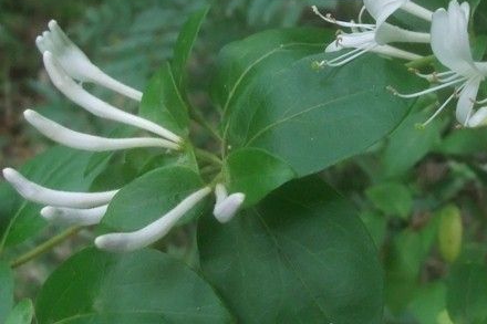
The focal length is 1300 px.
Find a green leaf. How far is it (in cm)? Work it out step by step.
Position in the image: (320, 110)
Endpoints: (227, 132), (417, 85)
Size in the image = sqrt((417 - 227)**2 + (132 - 85)**2) = 196 px
True size ~ 4.1 cm
Distance = focal length * true size / size in the image = 1300 * 4.1 / 196 = 27.2 cm
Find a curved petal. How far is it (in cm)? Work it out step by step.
Position in the image: (453, 39)
Endpoints: (451, 1), (460, 74)
Size in the image = sqrt((460 - 451)**2 + (74 - 1)**2) = 74 px
True size ~ 1.4 cm
Distance = focal length * true size / size in the image = 1300 * 1.4 / 74 = 24.6 cm
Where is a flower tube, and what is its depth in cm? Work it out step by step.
Position in the image: (91, 138)
Endpoints: (24, 118), (177, 148)
Size in the image = sqrt((177 - 24)**2 + (148 - 118)**2) = 156 px
True size ~ 3.3 cm
Distance = focal length * true size / size in the image = 1300 * 3.3 / 156 = 27.5 cm
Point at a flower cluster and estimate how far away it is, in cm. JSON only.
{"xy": [457, 14], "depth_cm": 24.9}
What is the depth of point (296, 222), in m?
0.272
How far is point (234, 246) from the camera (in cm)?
27.1
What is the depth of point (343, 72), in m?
0.275
